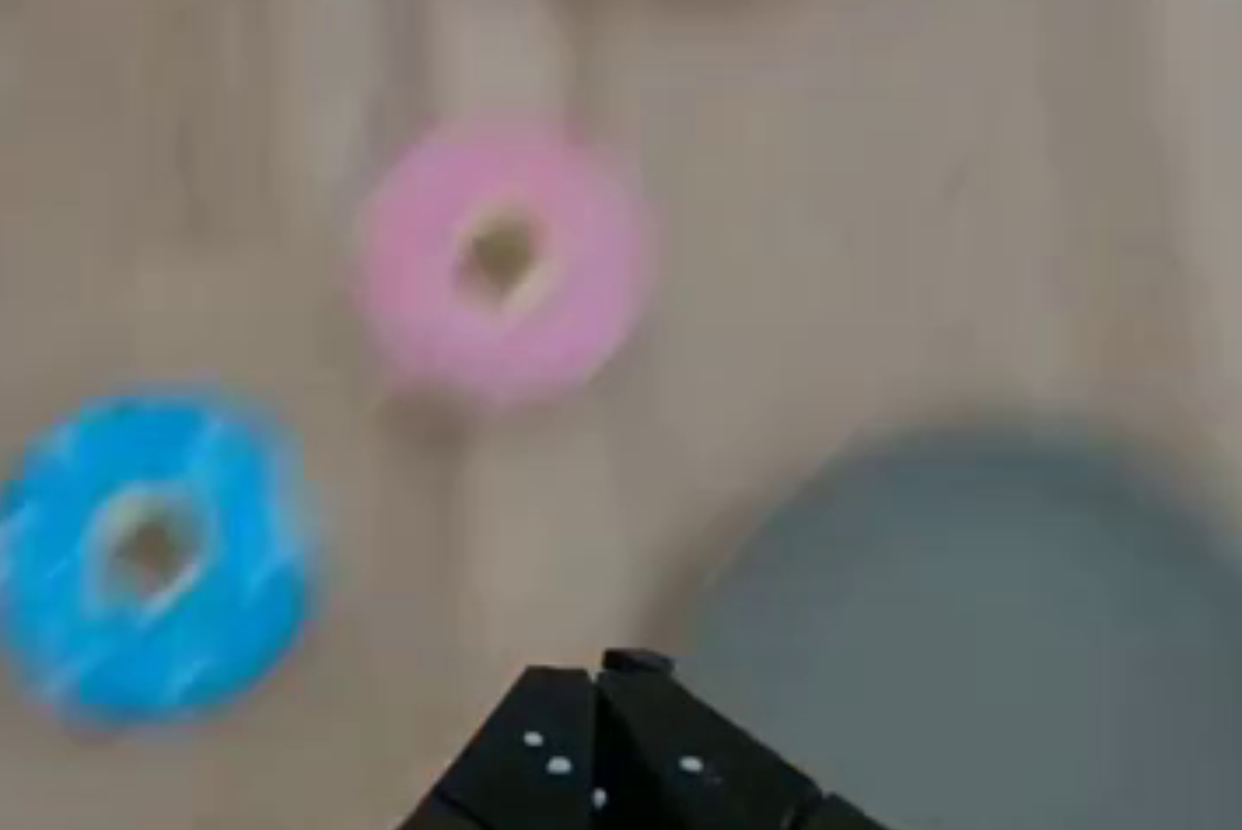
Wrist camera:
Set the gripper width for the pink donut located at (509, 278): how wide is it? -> Roughly 77mm.
